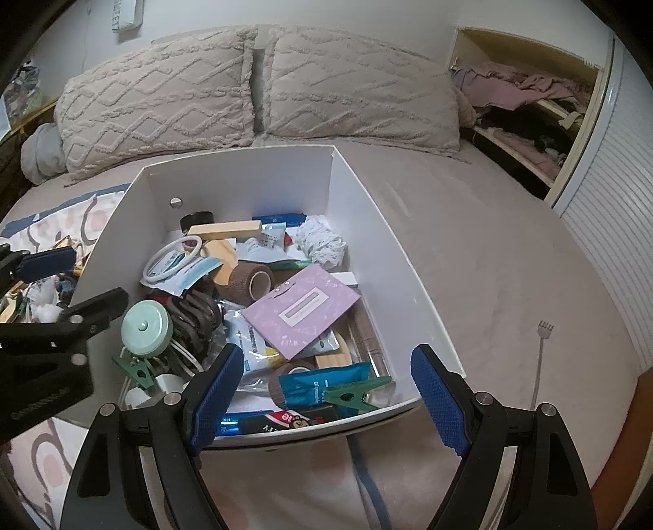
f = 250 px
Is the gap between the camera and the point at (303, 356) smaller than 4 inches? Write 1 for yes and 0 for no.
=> 0
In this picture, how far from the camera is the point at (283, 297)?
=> about 23.1 centimeters
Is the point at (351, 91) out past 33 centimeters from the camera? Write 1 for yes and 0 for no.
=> 1
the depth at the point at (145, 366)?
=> about 15.1 centimeters
